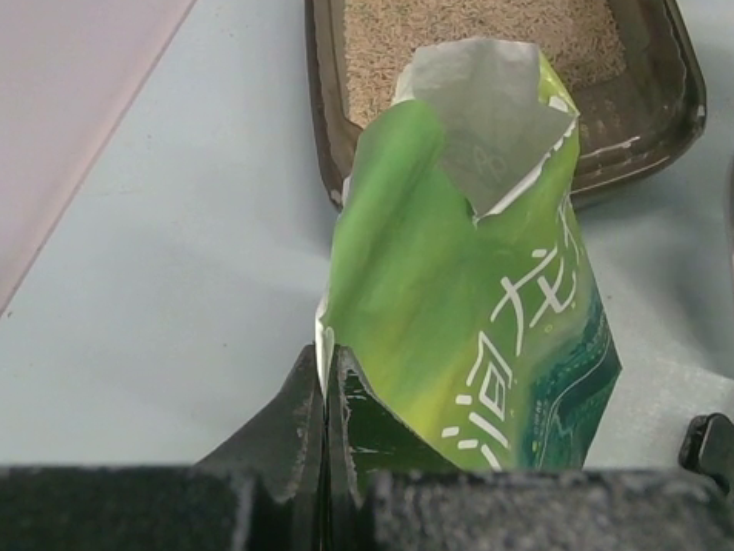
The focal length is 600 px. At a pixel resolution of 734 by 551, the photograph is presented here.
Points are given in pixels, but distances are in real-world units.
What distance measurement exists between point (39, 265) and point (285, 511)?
23.57 inches

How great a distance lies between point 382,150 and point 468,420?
0.102m

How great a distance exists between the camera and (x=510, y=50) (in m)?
0.229

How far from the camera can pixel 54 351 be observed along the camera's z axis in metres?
0.512

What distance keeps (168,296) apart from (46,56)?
9.74 inches

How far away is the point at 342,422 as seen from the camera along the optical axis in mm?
96

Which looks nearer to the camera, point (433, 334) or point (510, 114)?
point (433, 334)

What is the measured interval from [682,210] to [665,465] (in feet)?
0.573

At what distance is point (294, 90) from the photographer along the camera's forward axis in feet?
1.842

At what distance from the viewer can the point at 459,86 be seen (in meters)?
0.229

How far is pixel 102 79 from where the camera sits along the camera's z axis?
1.907 ft

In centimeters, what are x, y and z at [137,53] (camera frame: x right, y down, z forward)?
(-23.9, -23.2, 61.1)

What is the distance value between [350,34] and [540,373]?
411mm

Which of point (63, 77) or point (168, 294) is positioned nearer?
point (168, 294)

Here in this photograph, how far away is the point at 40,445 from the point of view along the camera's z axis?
47.8 cm

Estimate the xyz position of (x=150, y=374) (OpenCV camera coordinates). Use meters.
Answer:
(-0.177, 0.081, 0.480)

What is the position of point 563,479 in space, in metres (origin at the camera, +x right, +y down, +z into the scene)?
(0.011, 0.012, 0.035)

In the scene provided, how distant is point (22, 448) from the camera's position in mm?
481

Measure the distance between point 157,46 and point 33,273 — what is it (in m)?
0.271

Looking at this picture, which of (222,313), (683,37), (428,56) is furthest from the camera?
(222,313)

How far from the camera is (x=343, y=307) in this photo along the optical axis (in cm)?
14.4

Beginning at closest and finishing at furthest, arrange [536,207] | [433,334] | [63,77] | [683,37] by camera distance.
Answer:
[433,334]
[536,207]
[683,37]
[63,77]
